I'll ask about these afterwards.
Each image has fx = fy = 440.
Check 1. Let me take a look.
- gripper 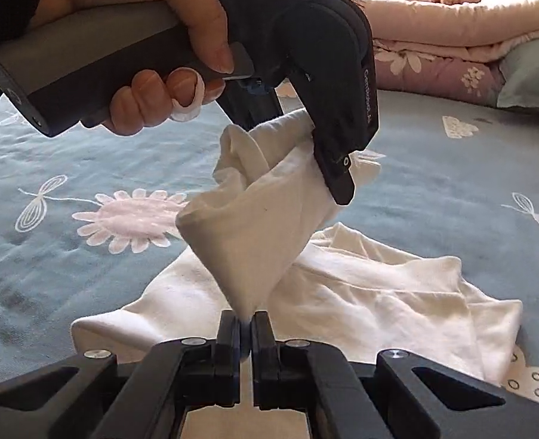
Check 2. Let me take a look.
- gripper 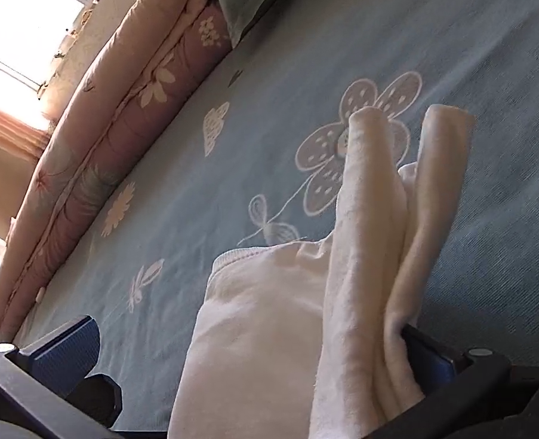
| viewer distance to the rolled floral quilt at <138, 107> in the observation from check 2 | 984 mm |
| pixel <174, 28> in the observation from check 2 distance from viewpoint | 897 mm |
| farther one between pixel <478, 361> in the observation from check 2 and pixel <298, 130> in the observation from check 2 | pixel <298, 130> in the observation from check 2 |
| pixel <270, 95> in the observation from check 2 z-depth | 595 mm |
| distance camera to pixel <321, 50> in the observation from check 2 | 535 mm |
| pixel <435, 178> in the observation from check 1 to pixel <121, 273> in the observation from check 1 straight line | 406 mm |
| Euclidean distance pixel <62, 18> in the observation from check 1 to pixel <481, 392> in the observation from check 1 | 161 mm |
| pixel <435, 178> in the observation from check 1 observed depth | 556 mm |
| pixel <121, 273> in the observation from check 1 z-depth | 369 mm |
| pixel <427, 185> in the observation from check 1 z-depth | 537 mm |
